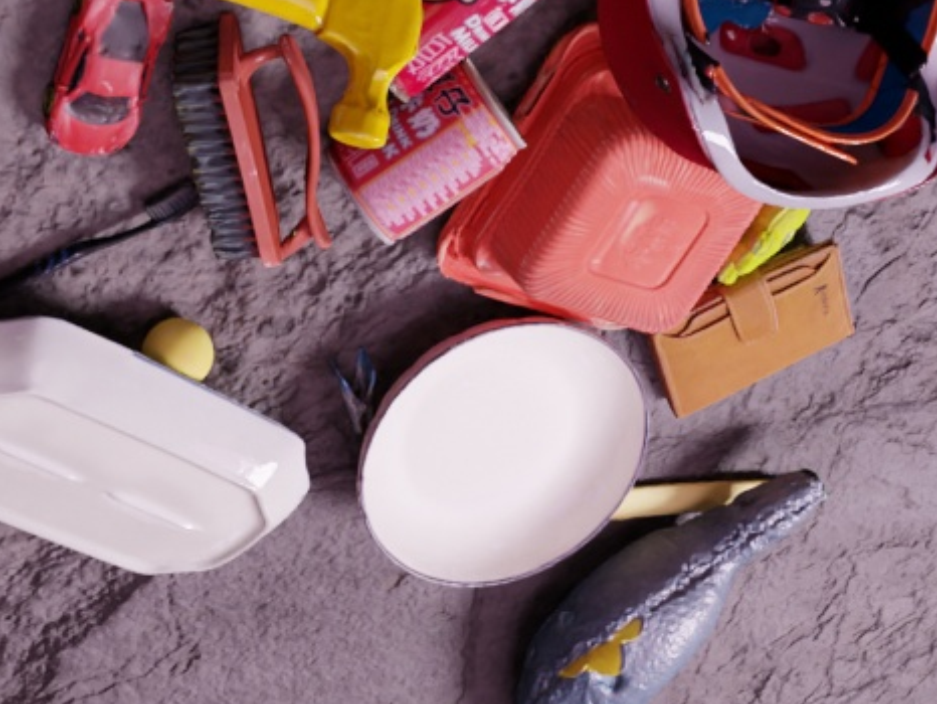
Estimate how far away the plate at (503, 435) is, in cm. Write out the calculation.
Edge pixels: (361, 452), (643, 452)
Real size across the line of sight ≈ 17.6 cm
Apparent size = 643 − 361 = 282 px
Focal length ≈ 1850 px
Distance from the camera = focal length × real size / apparent size = 1850 × 17.6 / 282 = 115.5 cm
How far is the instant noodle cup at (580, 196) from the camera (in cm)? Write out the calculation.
Edge pixels: (595, 23), (442, 275)
Real size across the line of sight ≈ 16.9 cm
Apparent size = √((595 − 442)² + (275 − 23)²) = 295 px
Distance from the camera = focal length × real size / apparent size = 1850 × 16.9 / 295 = 106.0 cm
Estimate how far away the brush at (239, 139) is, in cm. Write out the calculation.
Edge pixels: (229, 11), (279, 263)
Real size across the line of sight ≈ 13.6 cm
Apparent size = √((279 − 229)² + (263 − 11)²) = 257 px
Distance from the camera = focal length × real size / apparent size = 1850 × 13.6 / 257 = 97.9 cm
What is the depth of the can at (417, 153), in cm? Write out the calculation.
Edge pixels: (354, 202), (501, 105)
Real size across the line of sight ≈ 9.6 cm
Apparent size = √((501 − 354)² + (202 − 105)²) = 176 px
Distance from the camera = focal length × real size / apparent size = 1850 × 9.6 / 176 = 100.9 cm
